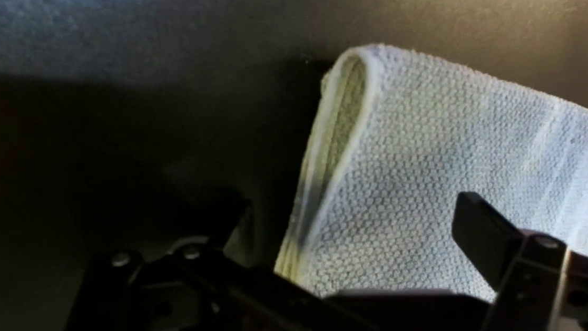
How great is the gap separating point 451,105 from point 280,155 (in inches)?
3.29

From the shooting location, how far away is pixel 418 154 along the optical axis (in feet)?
0.571

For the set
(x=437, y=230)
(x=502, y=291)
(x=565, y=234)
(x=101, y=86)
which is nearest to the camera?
(x=502, y=291)

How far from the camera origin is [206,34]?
0.419ft

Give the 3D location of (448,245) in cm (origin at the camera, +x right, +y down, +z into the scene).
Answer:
(8.1, 4.2, 20.6)

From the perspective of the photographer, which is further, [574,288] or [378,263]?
[378,263]

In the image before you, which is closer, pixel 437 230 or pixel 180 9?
pixel 180 9

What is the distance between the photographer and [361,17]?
0.164m

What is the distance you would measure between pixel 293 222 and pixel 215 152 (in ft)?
0.141

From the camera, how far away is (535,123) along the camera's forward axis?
234 mm

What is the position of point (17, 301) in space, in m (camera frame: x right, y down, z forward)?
(-0.084, 0.041, 0.113)

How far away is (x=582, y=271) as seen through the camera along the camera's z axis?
11.5 cm

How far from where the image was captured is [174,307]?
4.40 inches

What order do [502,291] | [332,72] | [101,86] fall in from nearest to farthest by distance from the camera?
[502,291] → [101,86] → [332,72]

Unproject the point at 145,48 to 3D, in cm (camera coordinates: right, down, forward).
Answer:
(-4.6, -3.6, 11.8)

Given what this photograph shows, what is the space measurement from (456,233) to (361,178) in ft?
0.152

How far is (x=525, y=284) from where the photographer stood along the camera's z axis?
0.091 metres

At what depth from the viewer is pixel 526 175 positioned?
0.249 m

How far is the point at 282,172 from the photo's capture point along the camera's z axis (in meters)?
0.159

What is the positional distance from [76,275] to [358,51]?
119 mm

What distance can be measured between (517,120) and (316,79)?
0.131 metres

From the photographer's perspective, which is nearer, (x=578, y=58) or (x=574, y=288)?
(x=574, y=288)
